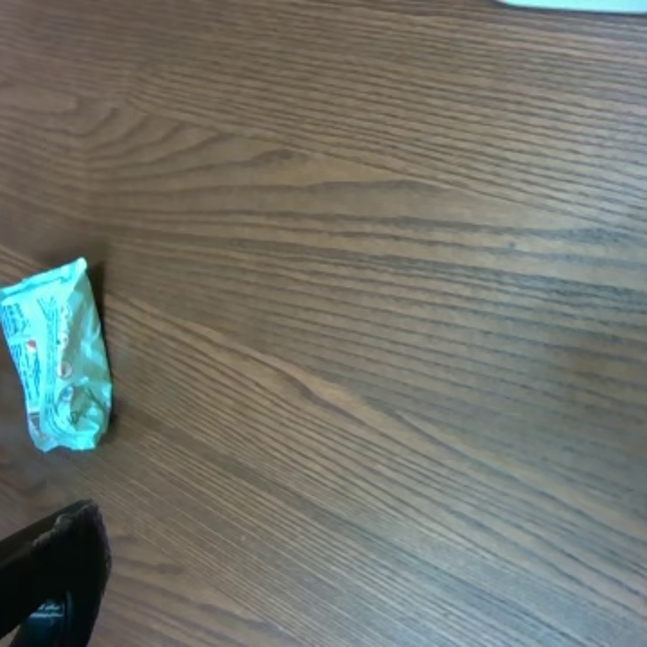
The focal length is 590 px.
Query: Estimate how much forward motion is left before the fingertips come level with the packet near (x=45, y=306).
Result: Around 28.7 centimeters to go.
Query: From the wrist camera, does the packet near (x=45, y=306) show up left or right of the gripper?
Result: Left for the packet near (x=45, y=306).
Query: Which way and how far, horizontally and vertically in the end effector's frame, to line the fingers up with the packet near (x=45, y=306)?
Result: It's 23.2 centimeters to the left and 8.3 centimeters down.
